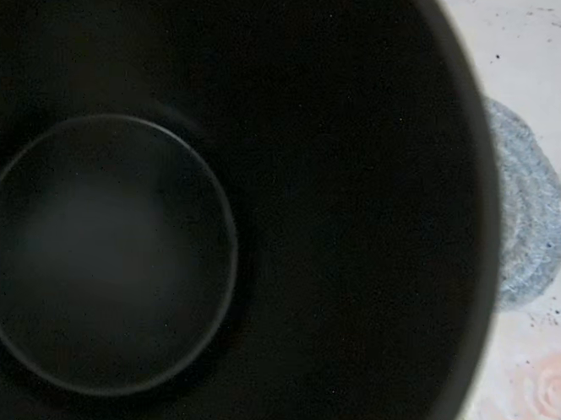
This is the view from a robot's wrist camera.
Q1. What's the straight distance from the point at (508, 50) over to the point at (438, 48)?
A: 7.3 in
B: 34.7 in
C: 20.7 in
D: 12.3 in
A1. D

Q2. Compute the depth of the point at (508, 50) in camera coordinates.
A: 14.2 in
B: 9.0 in
A2. A

Q3. Please tell me the depth of the point at (556, 144) as seen from the camera.
A: 13.8 in
B: 29.3 in
A3. A

Q4. In this picture, how far from the camera is the point at (510, 5)?
A: 6.7 in
B: 3.1 in
C: 14.6 in
A4. C

Q5. What's the length of the vector from the point at (510, 5) to the point at (556, 144)?
A: 3.2 in
B: 1.7 in
A5. A

Q6. Does the gap between the lens and the point at (438, 48) exceed 1.4 in?
A: No
B: Yes
A6. B

